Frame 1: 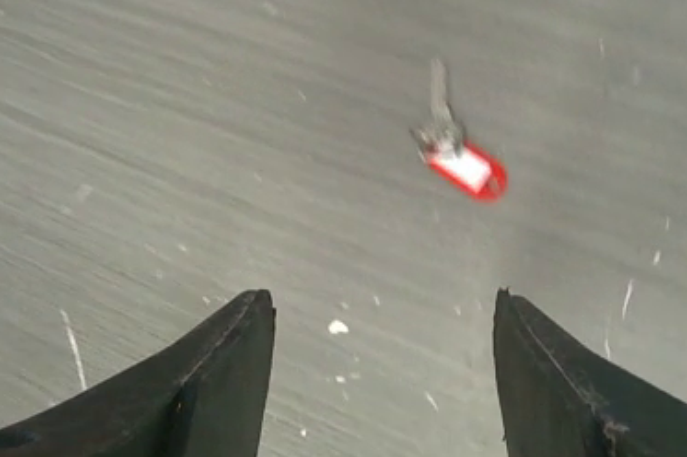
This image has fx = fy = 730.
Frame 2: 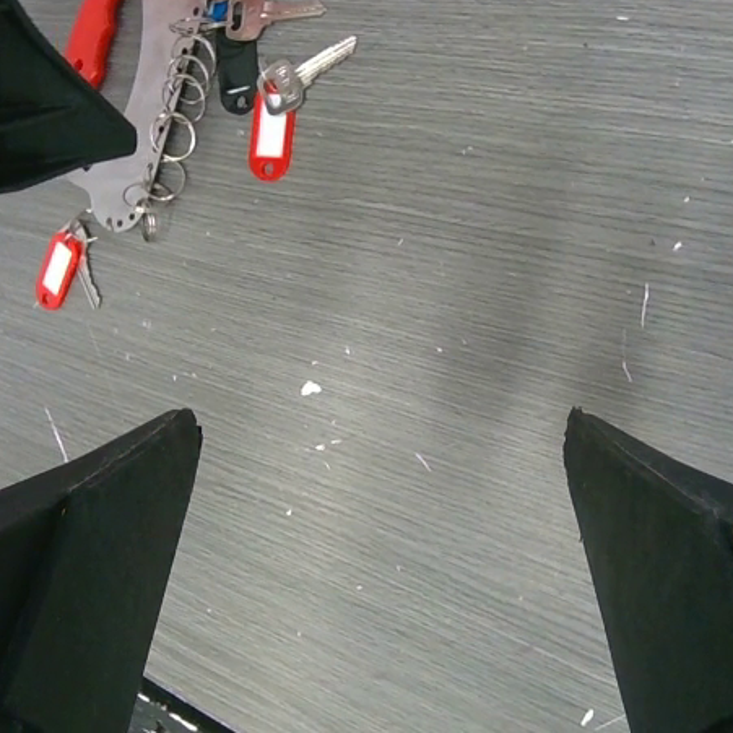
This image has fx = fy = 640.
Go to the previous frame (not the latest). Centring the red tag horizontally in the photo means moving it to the left.
